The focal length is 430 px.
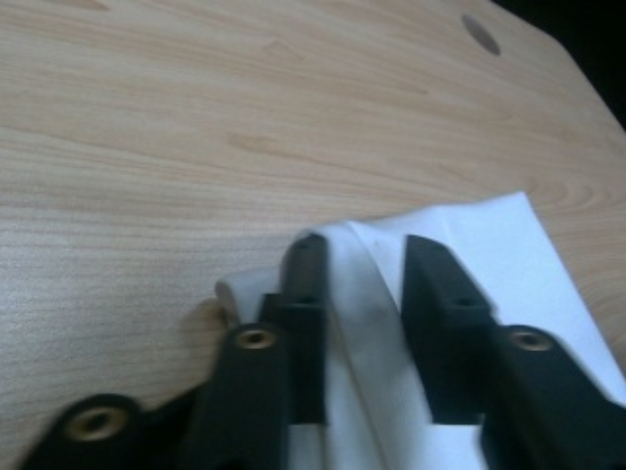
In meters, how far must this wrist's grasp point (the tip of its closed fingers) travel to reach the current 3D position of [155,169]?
0.068

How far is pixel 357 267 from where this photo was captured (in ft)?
0.402

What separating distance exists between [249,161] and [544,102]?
1.100ft

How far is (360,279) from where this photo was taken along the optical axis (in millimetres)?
119

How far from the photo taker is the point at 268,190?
149 millimetres

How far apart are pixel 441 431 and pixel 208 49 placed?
0.511 feet

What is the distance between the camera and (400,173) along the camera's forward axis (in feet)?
0.645

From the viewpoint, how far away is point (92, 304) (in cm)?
10.1

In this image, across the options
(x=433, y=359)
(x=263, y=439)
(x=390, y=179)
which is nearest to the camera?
(x=263, y=439)

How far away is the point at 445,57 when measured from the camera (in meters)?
0.300

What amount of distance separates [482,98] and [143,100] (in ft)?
0.803

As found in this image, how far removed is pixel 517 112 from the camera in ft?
1.064

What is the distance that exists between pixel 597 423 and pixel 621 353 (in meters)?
0.221

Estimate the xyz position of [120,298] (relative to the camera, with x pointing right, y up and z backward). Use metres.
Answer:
(-0.047, -0.016, -0.105)

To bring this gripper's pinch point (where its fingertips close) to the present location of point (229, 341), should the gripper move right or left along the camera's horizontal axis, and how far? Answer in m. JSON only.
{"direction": "left", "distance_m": 0.026}

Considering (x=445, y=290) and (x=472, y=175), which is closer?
(x=445, y=290)

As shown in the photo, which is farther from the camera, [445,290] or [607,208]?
[607,208]

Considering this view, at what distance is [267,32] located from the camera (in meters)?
0.197

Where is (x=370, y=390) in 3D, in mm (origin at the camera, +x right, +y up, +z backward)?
(13, -35, -96)

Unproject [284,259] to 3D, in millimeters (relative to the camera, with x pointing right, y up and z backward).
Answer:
(-6, -5, -96)

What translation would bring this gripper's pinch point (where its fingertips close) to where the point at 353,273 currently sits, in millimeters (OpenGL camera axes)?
(-1, -3, -6)

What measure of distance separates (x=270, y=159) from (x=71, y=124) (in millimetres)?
64

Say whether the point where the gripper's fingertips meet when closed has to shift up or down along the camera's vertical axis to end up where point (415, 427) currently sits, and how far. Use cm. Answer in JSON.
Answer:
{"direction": "down", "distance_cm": 3.6}

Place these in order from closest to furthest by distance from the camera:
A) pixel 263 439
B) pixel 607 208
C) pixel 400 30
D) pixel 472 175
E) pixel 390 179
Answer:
pixel 263 439 → pixel 390 179 → pixel 472 175 → pixel 400 30 → pixel 607 208

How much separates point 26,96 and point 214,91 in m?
0.060

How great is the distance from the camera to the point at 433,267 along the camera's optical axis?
0.292ft

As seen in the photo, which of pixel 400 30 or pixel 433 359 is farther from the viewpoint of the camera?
pixel 400 30
